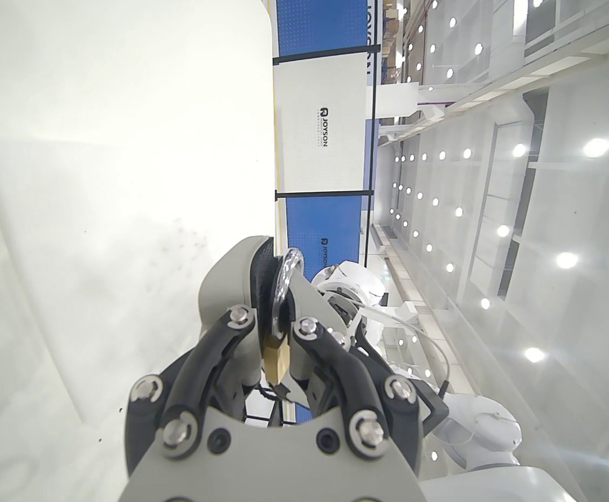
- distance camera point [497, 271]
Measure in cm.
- That's 750.6 centimeters.
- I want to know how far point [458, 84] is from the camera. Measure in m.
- It's 7.792 meters away.
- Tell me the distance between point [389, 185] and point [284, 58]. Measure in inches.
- Around 326.5 inches, point to point.
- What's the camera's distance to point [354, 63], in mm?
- That's 2698 millimeters.
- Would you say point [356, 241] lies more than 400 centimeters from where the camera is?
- no
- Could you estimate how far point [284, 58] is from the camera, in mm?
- Depth: 2767 millimeters.
